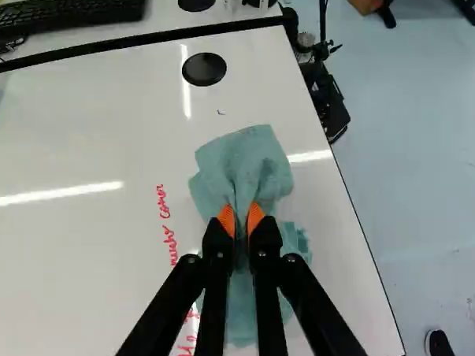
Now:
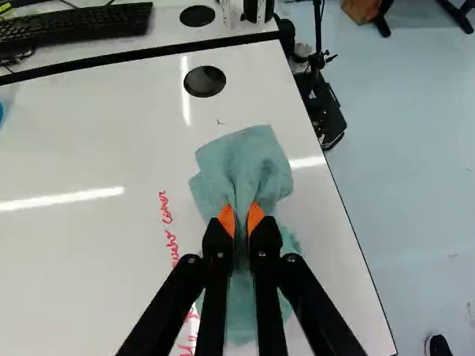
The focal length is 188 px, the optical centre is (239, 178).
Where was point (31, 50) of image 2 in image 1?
[23, 38]
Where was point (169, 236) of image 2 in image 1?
[167, 232]
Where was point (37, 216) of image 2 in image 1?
[29, 212]
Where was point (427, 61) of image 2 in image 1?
[432, 53]
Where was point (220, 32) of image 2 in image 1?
[221, 17]
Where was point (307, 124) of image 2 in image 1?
[313, 117]
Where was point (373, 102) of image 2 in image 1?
[377, 95]
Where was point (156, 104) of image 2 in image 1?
[153, 93]
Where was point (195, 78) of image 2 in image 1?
[195, 65]
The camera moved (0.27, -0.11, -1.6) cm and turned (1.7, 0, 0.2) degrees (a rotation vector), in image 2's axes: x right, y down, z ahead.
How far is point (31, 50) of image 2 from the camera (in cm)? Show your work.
Match in image 1: (23, 38)
Lens distortion: too large to triangulate
Depth: about 43.2 cm
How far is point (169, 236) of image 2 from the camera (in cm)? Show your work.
Match in image 1: (167, 232)
Lens distortion: small
Without the rotation = (167, 232) rotated by (-1.7, 0, -0.2) degrees = (167, 238)
Disparity in x = 167 - 169 = -2 px, too small to triangulate
Depth: about 28.7 cm
